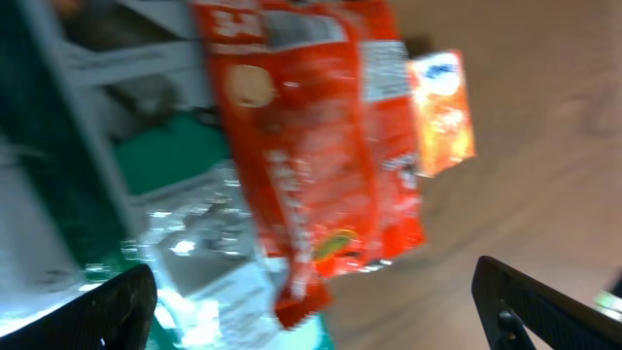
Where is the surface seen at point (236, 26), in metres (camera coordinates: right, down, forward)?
(-0.027, -0.056, 0.119)

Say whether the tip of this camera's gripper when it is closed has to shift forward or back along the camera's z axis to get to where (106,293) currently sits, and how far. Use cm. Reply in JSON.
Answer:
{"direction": "back", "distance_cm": 2.1}

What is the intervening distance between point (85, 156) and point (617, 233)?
0.605 meters

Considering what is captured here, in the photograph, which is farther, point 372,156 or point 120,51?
point 372,156

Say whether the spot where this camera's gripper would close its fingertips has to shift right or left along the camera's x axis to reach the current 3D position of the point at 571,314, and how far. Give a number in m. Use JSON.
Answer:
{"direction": "right", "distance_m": 0.054}

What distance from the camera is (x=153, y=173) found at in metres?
0.113

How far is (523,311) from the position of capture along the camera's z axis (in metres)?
0.074

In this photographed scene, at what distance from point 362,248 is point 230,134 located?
0.345 ft

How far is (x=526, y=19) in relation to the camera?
291mm

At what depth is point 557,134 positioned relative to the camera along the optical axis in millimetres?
334

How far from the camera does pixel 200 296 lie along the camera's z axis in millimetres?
131

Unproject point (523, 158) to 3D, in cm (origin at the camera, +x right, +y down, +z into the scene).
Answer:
(20.9, -1.4, 30.4)

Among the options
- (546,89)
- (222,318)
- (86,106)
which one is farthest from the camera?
(546,89)

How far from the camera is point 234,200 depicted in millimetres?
130

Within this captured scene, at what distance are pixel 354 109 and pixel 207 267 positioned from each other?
10.0cm

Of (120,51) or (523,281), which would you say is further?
(120,51)

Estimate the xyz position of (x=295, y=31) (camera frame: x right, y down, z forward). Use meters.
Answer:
(-0.005, -0.063, 0.138)

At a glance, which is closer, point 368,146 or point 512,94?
point 368,146

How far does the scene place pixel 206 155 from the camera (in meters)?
0.120

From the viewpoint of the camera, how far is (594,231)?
0.395 metres

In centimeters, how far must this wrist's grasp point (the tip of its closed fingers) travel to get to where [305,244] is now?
3.1

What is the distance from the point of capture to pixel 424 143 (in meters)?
0.191

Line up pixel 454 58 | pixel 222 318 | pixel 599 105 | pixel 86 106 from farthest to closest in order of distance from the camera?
pixel 599 105 > pixel 454 58 > pixel 222 318 > pixel 86 106

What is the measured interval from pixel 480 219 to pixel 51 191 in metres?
0.294

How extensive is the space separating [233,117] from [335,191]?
6.5cm

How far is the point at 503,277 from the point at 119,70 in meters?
0.130

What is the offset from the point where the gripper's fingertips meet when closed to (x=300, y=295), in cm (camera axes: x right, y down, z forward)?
(-0.3, 1.6, 3.6)
